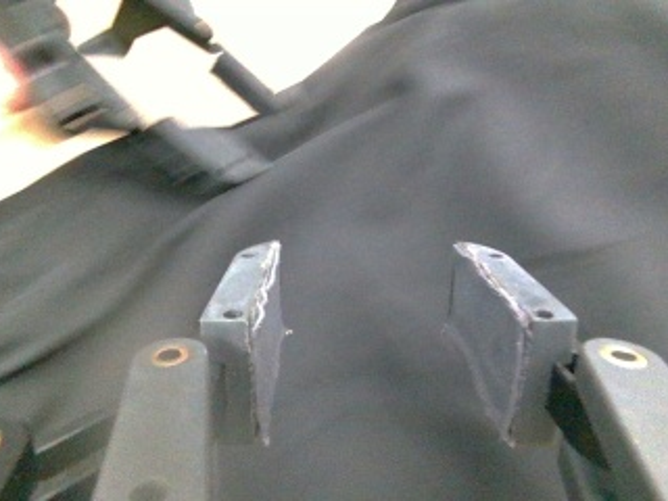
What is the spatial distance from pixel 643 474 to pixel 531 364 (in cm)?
2.6

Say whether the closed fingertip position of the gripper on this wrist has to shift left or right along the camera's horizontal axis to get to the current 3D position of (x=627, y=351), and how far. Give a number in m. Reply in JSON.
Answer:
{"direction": "right", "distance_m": 0.036}

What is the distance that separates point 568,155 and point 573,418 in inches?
6.12

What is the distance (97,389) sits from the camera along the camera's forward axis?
0.153 m

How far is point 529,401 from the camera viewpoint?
0.249 feet

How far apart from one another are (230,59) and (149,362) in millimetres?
174

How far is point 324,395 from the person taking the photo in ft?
0.484

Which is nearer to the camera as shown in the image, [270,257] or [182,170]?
[270,257]

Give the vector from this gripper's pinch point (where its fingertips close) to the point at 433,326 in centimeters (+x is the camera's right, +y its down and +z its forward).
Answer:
(2.7, 2.0, 4.4)

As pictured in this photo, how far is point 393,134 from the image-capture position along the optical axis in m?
0.205

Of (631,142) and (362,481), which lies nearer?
(362,481)

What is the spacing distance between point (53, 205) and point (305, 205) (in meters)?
0.117

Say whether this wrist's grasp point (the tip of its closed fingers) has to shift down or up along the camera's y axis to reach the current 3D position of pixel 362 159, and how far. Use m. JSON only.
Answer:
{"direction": "up", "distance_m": 0.046}

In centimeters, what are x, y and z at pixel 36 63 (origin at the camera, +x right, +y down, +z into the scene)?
(-9.2, -5.8, 13.8)

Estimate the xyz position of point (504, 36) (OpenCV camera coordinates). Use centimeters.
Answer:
(9.2, -11.6, 24.5)

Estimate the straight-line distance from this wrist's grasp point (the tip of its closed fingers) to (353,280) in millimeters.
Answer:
57

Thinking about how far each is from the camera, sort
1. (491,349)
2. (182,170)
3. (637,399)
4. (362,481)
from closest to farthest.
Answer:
1. (637,399)
2. (491,349)
3. (362,481)
4. (182,170)

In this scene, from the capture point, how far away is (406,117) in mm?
209

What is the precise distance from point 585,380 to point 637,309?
11.0 cm

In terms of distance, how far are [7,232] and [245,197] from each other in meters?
0.107

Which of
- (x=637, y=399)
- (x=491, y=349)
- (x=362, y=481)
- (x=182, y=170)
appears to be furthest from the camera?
(x=182, y=170)

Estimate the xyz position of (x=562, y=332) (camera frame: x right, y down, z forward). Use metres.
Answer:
(0.036, 0.013, 0.071)

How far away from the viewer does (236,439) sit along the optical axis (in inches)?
2.98

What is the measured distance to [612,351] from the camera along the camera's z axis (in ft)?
0.221

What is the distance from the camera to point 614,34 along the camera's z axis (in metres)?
0.240

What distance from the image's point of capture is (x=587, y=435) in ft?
0.210

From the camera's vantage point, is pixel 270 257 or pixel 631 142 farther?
pixel 631 142
